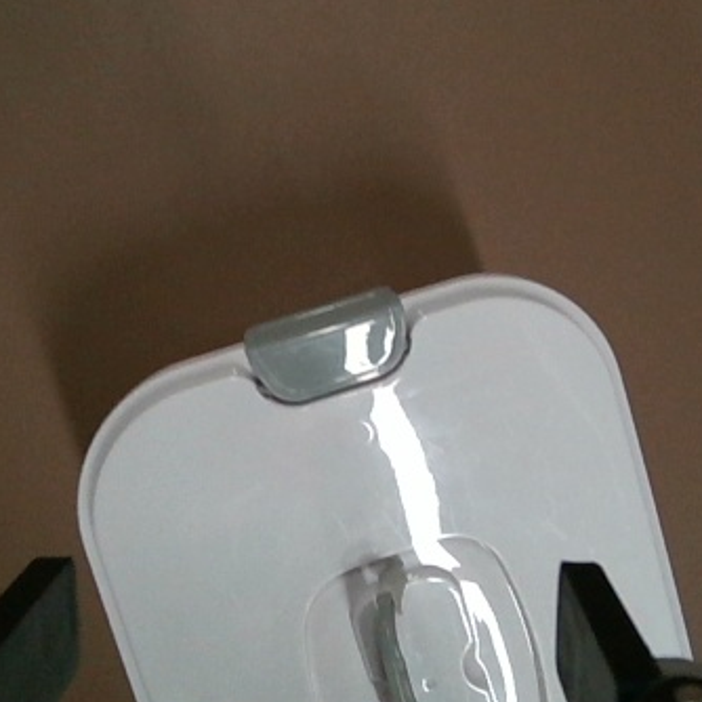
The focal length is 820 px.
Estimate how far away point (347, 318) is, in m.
0.33
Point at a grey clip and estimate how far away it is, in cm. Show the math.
Location: (331, 349)
Opposite edges: (254, 372), (407, 325)
Size in the image = sqrt((407 - 254)^2 + (372 - 325)^2) = 160 px
Actual size ≈ 6.4 cm
Distance from the camera = focal length * actual size / size in the image = 820 * 6.4 / 160 = 32.8 cm
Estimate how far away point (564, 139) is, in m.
0.50
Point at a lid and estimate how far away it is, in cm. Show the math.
Location: (335, 509)
Opposite edges: (114, 628), (648, 488)
Size in the image = sqrt((648 - 114)^2 + (628 - 488)^2) = 552 px
Actual size ≈ 23.7 cm
Distance from the camera = focal length * actual size / size in the image = 820 * 23.7 / 552 = 35.2 cm
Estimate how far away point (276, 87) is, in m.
0.47
